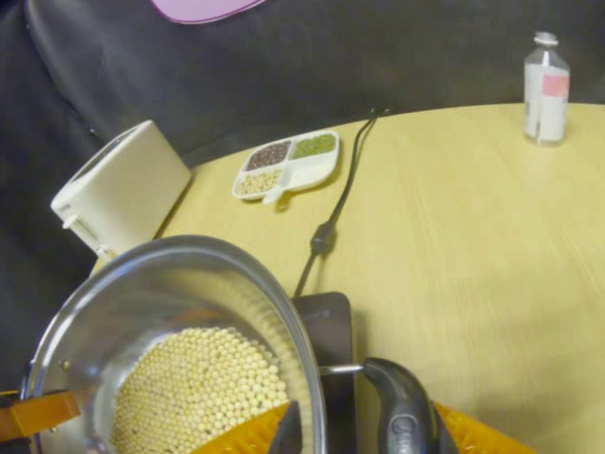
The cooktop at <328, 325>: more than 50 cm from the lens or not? No.
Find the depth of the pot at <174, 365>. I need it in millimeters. 228 mm.
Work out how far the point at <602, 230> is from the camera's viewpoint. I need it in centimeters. 23.7 cm.
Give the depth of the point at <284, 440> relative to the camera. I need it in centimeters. 9.9 cm.
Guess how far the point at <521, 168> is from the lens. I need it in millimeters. 348 mm.
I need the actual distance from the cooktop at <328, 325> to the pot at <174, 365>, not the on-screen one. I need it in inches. 5.2 in.
